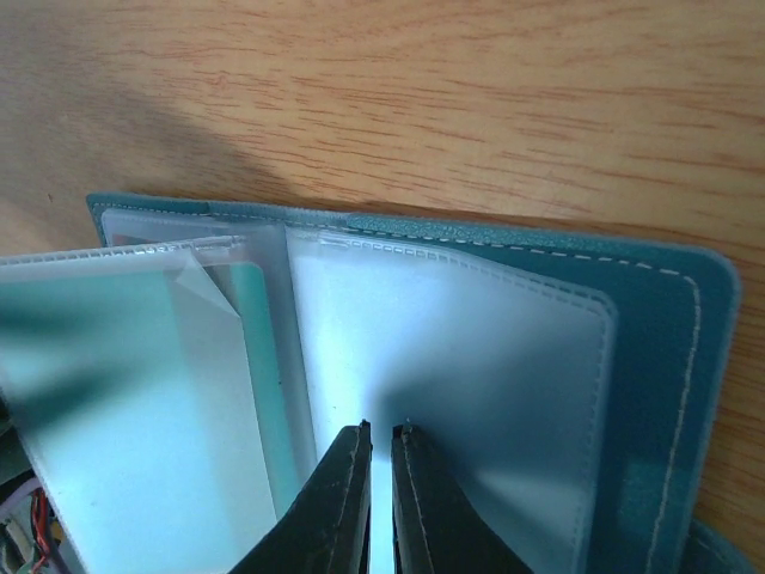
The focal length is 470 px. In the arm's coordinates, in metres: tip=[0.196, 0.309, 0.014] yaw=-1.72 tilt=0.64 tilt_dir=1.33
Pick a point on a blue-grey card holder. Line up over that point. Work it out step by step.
Blue-grey card holder: pixel (675, 293)
Spot straight below the gripper: (383, 449)
Offset right in the image ≈ 0.042 m
Offset up in the image ≈ 0.045 m
Image right, in the arm's axes = (cos(yaw), sin(yaw)) = (cos(-1.72), sin(-1.72)) = (-0.149, -0.989)
Image up, in the arm's axes = (-sin(yaw), cos(yaw)) = (0.989, -0.149)
Move = offset right × image right + offset up × image up = 0.042 × (-0.149, -0.989) + 0.045 × (0.989, -0.149) = (0.038, -0.048) m
New position = tip + move = (0.196, 0.309) + (0.038, -0.048) = (0.234, 0.261) m
Distance to move = √(0.038² + (-0.048)²) = 0.061 m
Lined up before the move (within 0.02 m)? 0.061 ≥ 0.02, so no
